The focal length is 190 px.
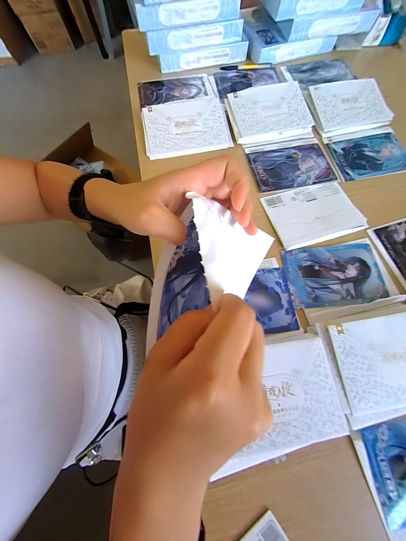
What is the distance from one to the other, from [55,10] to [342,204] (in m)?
2.671

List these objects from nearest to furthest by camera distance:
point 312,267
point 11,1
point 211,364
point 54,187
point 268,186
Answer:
point 211,364, point 54,187, point 312,267, point 268,186, point 11,1

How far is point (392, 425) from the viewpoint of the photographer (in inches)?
10.67

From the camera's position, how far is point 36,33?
1.596 metres

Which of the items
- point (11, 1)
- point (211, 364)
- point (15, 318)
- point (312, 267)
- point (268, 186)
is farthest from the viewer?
point (11, 1)

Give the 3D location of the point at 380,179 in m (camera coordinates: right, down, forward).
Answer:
(0.390, -0.200, 0.420)

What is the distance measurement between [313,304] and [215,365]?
308 millimetres

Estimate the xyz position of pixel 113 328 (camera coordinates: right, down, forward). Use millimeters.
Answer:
(-155, 101, 332)

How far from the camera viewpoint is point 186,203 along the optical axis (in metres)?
0.157

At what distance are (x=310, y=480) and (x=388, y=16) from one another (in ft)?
3.641

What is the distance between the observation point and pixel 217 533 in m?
0.236

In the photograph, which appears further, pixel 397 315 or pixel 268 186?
pixel 268 186

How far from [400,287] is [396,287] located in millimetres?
11

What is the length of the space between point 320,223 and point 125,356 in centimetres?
44.5

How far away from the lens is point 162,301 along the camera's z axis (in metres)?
0.176

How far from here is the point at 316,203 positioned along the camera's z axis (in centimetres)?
38.8

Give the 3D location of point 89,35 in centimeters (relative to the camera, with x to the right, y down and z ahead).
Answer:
(-97.2, -201.2, 163.2)

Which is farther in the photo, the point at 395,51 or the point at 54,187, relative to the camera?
the point at 395,51

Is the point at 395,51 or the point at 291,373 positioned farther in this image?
the point at 395,51

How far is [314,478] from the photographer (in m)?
0.254

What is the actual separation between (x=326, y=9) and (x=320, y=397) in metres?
0.882

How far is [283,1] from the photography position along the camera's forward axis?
0.449 m

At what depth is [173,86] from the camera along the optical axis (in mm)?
501
